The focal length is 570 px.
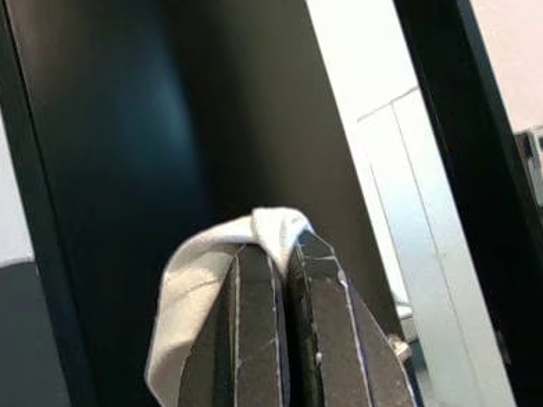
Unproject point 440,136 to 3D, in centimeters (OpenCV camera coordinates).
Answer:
(32.8, -13.1, 110.5)

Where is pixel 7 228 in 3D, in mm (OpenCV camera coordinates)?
(-343, 32, 708)

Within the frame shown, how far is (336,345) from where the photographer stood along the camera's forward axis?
0.247 ft

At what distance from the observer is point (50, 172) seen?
833 millimetres

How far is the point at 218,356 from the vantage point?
77 millimetres

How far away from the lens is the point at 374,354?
0.248ft

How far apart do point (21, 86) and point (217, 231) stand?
0.753 metres

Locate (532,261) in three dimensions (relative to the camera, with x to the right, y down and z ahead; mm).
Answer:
(460, 102, 1020)

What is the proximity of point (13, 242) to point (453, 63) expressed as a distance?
81.1 centimetres

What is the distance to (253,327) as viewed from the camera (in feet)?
0.261

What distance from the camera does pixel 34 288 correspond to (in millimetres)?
722

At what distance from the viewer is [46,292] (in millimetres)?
721

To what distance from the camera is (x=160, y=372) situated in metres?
0.096

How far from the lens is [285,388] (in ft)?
0.232
